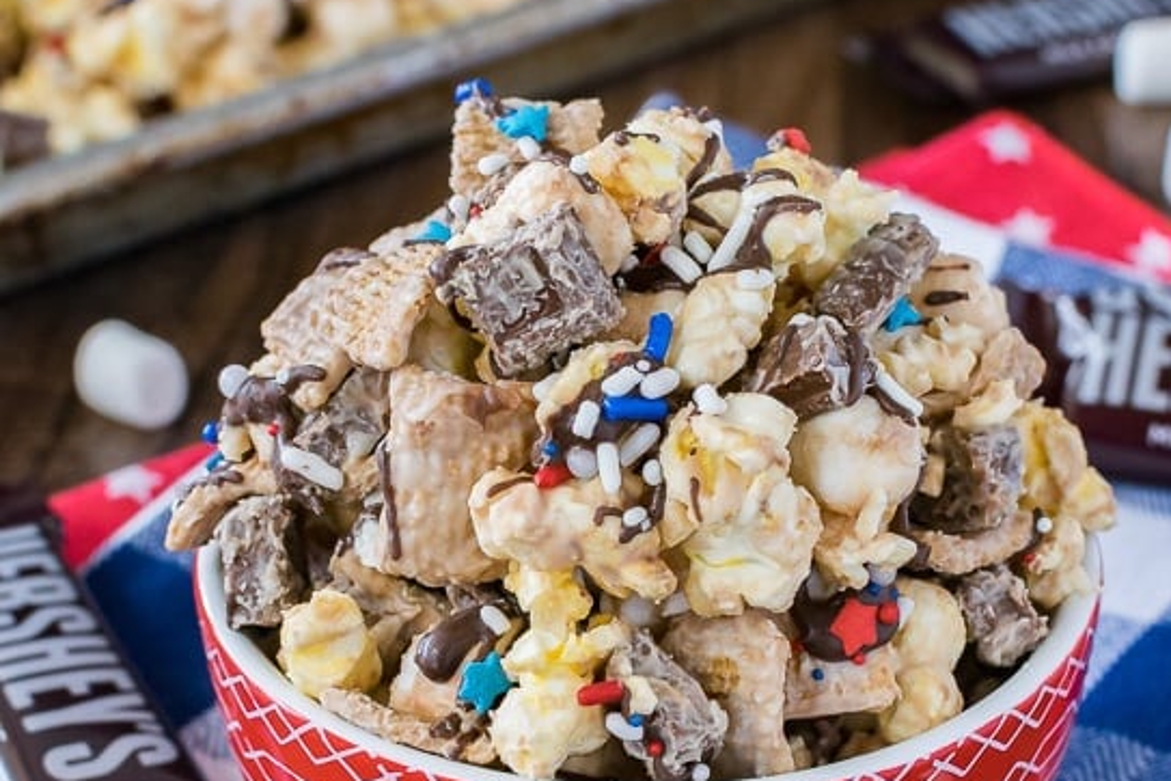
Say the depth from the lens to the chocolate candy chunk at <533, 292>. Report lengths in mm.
409 mm
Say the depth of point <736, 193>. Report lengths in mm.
430 mm
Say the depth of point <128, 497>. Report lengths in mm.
565 mm
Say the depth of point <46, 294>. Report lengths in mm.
651 mm
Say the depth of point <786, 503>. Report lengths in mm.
407 mm
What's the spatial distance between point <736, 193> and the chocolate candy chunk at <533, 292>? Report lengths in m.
0.033 m
